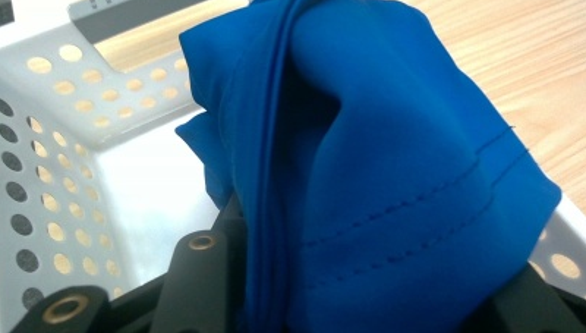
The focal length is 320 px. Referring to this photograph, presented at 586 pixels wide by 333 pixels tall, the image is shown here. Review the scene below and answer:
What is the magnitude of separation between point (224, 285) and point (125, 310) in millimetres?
23

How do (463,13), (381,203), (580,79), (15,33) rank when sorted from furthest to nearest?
(463,13) → (580,79) → (15,33) → (381,203)

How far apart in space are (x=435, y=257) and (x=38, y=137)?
0.17 meters

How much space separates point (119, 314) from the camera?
6.5cm

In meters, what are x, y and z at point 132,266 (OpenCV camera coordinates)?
(-0.084, 0.052, 0.166)

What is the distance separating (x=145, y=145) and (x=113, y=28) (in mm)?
69

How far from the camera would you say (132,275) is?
0.16 m

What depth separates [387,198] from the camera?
0.06 meters

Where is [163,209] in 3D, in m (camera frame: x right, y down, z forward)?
(-0.072, 0.024, 0.177)

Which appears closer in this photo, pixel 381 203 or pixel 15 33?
pixel 381 203

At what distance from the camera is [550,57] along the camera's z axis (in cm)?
21.1

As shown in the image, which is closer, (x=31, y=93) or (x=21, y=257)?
(x=21, y=257)

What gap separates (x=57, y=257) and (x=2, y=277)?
25mm

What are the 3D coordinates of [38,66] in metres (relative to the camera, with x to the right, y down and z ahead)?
(-0.115, -0.045, 0.144)

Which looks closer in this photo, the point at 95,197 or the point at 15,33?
the point at 15,33

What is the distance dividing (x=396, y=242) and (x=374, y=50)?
3.7cm

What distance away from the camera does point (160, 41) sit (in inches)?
9.09

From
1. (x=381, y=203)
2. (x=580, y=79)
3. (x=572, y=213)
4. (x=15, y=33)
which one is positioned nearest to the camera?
(x=381, y=203)

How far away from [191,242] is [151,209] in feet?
0.38

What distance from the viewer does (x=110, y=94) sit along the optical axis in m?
0.17

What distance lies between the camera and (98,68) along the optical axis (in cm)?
15.8

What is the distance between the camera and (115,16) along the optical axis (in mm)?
143

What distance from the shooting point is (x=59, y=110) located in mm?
164
